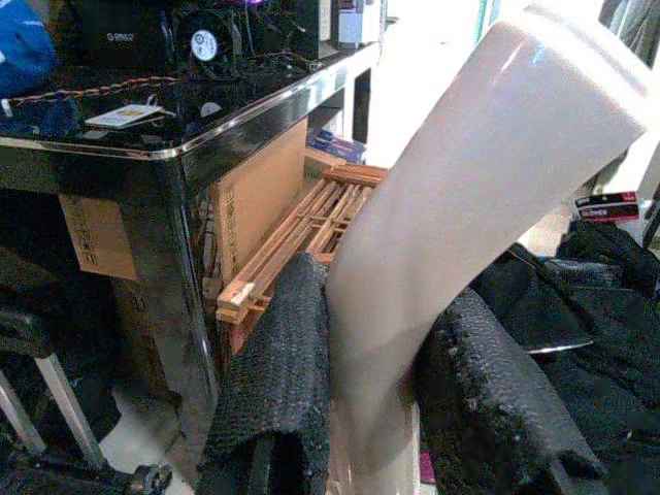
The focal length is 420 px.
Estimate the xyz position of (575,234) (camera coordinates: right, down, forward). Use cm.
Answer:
(63.8, -2.6, 108.7)

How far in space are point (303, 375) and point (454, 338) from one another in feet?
0.082

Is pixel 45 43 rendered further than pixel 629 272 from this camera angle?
No

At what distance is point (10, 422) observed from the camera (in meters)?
0.751

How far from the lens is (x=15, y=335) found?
24.25 inches

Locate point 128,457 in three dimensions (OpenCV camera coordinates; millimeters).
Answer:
(-422, 441, 862)

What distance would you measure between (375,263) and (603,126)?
37mm

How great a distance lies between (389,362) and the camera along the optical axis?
7.4cm

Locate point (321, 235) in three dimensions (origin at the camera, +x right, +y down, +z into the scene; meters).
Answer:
(-0.019, -0.016, 0.746)

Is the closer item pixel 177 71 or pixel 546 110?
pixel 546 110

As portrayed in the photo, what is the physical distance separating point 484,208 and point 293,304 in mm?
34

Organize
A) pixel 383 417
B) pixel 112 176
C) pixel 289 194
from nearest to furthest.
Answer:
pixel 383 417 < pixel 112 176 < pixel 289 194

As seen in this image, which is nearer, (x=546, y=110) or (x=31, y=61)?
(x=546, y=110)

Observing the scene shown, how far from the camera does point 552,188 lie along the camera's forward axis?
0.198 feet

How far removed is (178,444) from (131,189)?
651 mm

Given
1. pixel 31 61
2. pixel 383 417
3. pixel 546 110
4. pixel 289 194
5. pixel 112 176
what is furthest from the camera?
pixel 289 194

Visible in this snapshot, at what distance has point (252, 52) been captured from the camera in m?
0.856

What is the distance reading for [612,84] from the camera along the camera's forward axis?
0.184ft

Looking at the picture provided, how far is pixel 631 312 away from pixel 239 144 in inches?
32.22

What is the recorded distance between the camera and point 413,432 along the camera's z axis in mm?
87

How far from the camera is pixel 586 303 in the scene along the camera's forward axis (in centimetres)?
81.3

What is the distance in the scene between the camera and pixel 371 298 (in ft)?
0.229

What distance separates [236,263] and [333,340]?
580 mm
